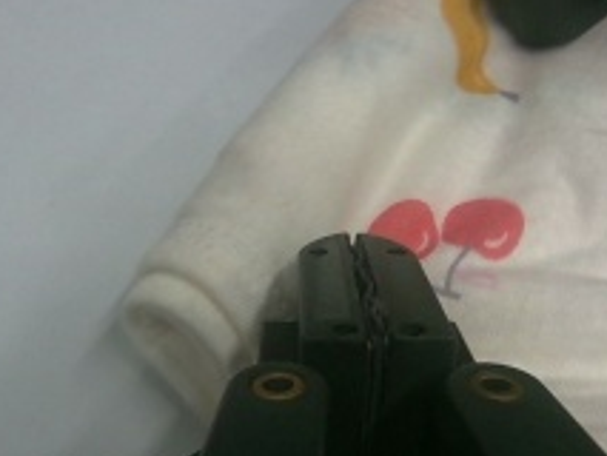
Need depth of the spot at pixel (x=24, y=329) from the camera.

113 mm.

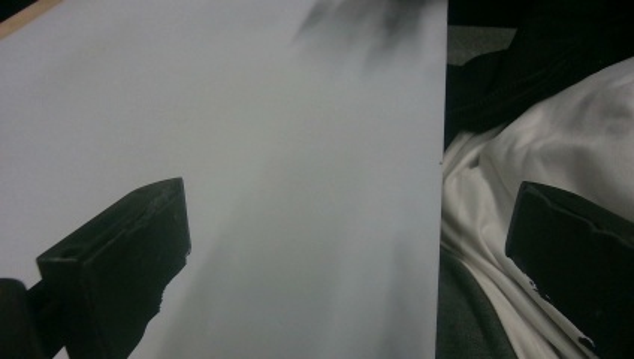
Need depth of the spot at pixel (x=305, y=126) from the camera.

251 mm.

